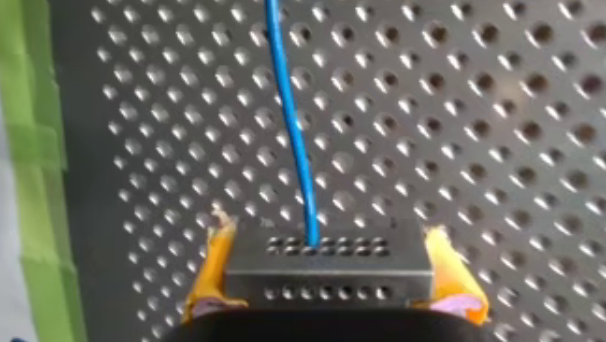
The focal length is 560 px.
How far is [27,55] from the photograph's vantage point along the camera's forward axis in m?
0.317

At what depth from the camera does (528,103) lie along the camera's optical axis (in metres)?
0.230

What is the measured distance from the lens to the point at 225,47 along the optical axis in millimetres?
271

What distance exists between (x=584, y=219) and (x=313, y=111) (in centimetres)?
12.8

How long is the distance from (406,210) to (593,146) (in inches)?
3.30

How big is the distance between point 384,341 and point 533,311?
8.01 inches

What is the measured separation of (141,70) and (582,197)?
0.714 ft

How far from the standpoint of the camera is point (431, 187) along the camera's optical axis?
25.6 centimetres

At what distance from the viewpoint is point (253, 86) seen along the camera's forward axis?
0.272 meters

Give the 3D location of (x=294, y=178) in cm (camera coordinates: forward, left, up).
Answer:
(28.0, 0.4, -0.4)

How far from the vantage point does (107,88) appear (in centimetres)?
30.4

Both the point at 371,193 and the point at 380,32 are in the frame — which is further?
the point at 371,193

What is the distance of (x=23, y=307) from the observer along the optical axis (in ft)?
1.282

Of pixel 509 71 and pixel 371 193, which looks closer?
pixel 509 71

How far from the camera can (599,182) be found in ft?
0.753

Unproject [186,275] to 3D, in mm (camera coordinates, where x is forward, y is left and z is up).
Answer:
(327, 67, -61)

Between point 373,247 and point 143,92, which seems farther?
point 143,92
